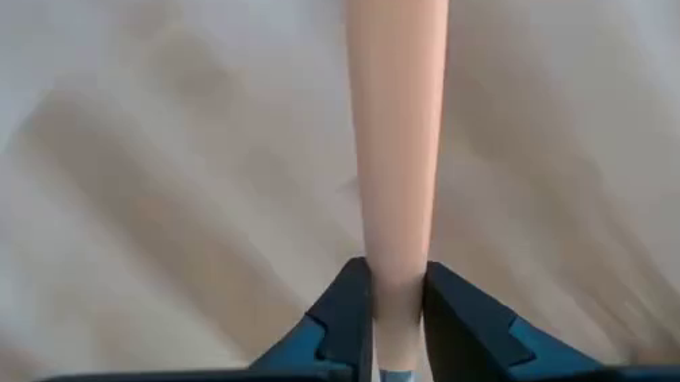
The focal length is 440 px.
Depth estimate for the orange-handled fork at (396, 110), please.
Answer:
About 7.2 centimetres.
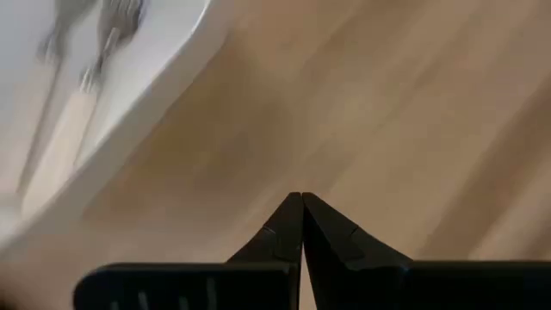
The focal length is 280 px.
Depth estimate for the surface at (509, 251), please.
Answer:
About 19.6 centimetres.
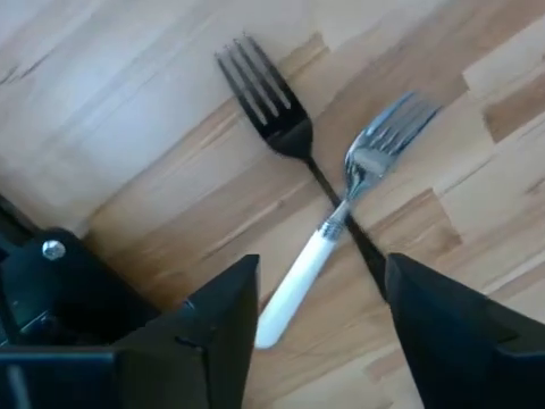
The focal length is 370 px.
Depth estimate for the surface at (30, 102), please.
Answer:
About 17.2 centimetres.
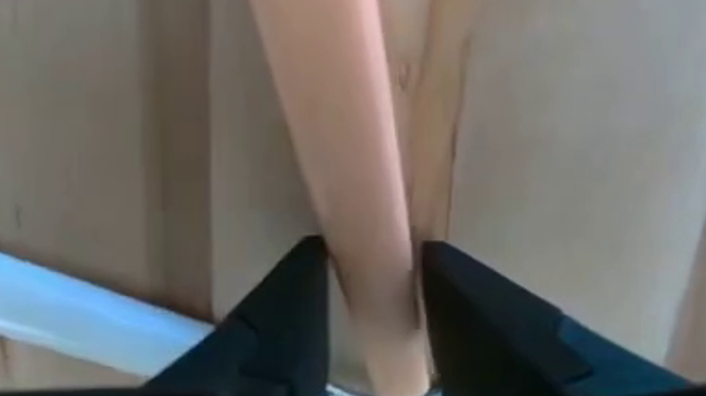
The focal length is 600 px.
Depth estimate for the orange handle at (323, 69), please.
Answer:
About 8.5 centimetres.
